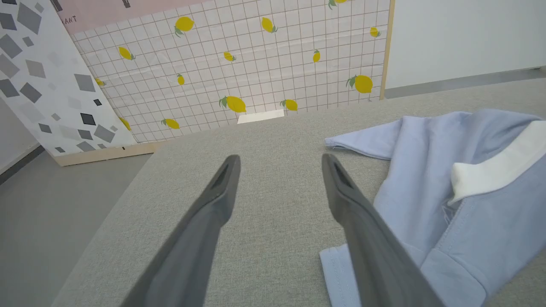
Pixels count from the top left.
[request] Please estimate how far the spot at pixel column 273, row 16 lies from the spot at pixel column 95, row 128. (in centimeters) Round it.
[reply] My estimate is 102 cm.
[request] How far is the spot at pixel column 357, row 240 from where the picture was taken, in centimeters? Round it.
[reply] The camera is 7 cm from the spot at pixel column 357, row 240.
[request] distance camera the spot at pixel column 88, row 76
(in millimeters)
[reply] The camera is 875 mm from the spot at pixel column 88, row 76.
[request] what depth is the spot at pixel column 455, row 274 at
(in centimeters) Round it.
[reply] Looks like 18 cm.
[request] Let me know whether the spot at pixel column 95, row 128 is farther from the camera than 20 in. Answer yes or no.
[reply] yes
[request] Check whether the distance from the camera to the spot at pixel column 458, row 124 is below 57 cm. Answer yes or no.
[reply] yes
